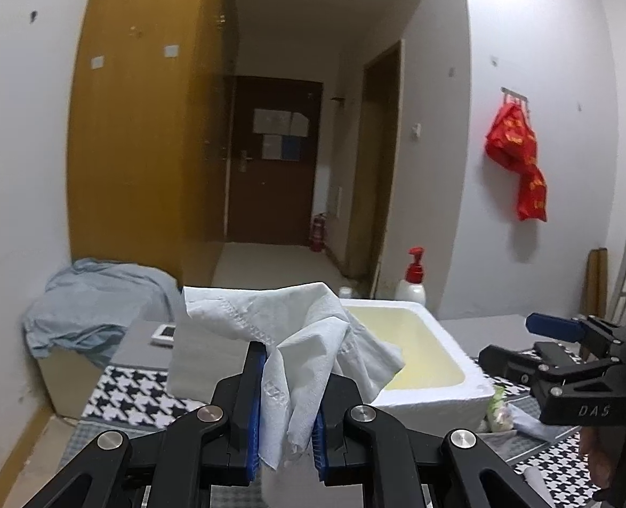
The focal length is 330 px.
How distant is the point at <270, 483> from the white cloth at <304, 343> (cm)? About 18.7 cm
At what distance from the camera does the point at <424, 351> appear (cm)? About 30.5 cm
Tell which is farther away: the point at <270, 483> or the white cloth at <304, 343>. The point at <270, 483>
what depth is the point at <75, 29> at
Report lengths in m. About 0.933 m
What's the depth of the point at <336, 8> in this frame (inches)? About 96.4 in
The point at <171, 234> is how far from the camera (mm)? About 1367 mm
